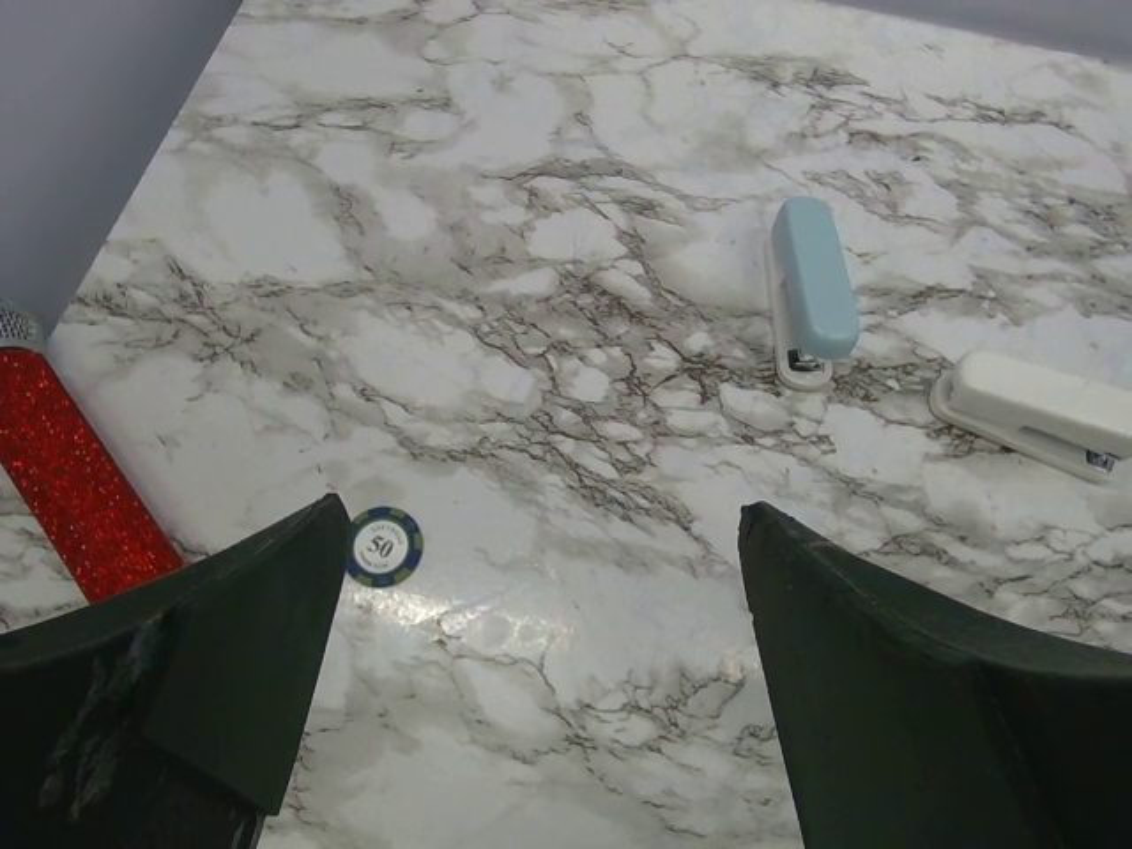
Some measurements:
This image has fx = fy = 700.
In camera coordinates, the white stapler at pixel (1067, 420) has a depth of 0.34m.
